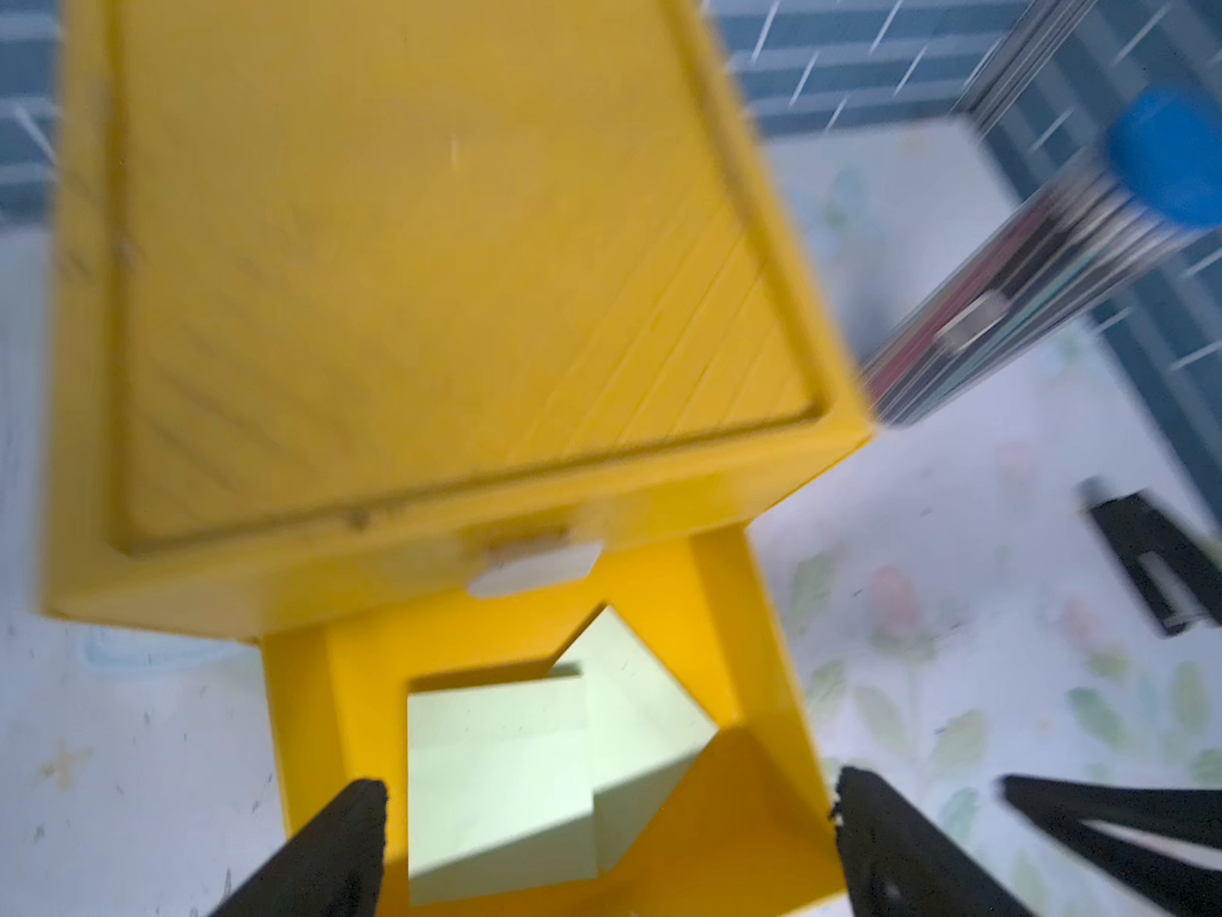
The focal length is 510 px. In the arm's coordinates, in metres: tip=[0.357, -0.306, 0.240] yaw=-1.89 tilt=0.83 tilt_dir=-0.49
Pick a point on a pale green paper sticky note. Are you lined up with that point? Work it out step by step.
Pale green paper sticky note: pixel (502, 832)
Where the gripper would land if lowered straight down: (550, 729)
Gap right in the image ≈ -0.017 m
Gap up in the image ≈ -0.036 m
Image right, in the arm's axes = (cos(yaw), sin(yaw)) = (cos(-1.89), sin(-1.89)) = (-0.314, -0.949)
Image up, in the arm's axes = (-sin(yaw), cos(yaw)) = (0.949, -0.314)
Move = gap right · image right + gap up · image up = -0.017 · (-0.314, -0.949) + (-0.036) · (0.949, -0.314) = (-0.029, 0.027) m
New position = tip + move = (0.357, -0.306) + (-0.029, 0.027) = (0.328, -0.279) m
Length of the move = √((-0.029)² + 0.027²) = 0.040 m
Lined up (within 0.02 m)? 0.040 ≥ 0.02, so no
